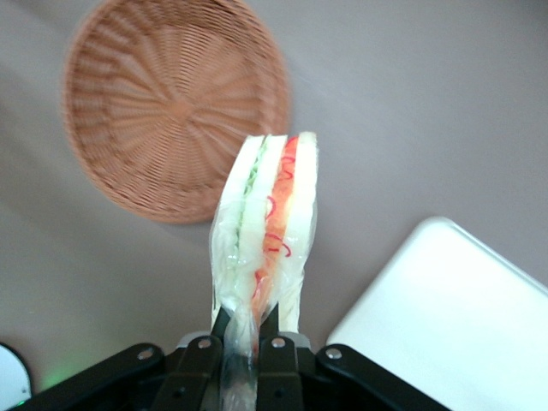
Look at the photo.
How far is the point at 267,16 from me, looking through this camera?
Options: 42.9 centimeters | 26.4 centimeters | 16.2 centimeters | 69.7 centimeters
42.9 centimeters
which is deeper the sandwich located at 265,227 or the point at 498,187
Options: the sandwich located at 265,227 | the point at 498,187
the point at 498,187
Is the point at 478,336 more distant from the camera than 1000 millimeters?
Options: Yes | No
No
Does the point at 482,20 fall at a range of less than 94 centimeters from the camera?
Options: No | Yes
Yes
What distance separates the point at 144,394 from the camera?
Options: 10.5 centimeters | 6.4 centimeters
10.5 centimeters
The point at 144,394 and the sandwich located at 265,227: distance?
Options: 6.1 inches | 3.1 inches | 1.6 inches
3.1 inches
